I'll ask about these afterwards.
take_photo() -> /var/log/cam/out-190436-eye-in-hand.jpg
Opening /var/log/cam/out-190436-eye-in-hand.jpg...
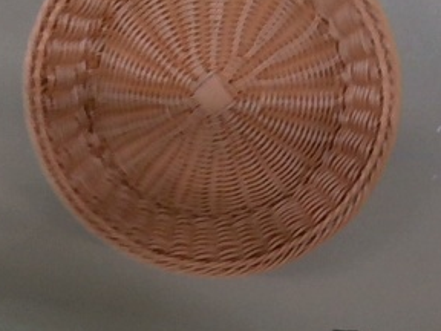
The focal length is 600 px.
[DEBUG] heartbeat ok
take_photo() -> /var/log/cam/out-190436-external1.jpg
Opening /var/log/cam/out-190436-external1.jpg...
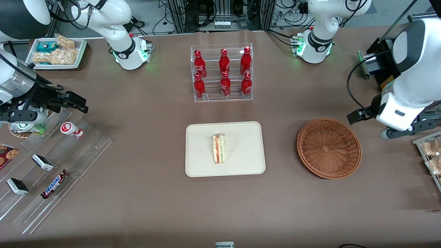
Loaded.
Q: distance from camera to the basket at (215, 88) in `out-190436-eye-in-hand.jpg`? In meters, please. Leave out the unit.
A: 0.505
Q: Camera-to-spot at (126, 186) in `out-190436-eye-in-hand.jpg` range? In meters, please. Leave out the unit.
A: 0.525
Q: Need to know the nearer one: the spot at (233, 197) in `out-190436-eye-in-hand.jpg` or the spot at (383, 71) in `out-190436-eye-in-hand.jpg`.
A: spot at (383, 71) in `out-190436-eye-in-hand.jpg`
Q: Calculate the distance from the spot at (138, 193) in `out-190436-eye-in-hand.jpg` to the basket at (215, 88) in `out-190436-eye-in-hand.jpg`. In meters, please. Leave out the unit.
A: 0.116
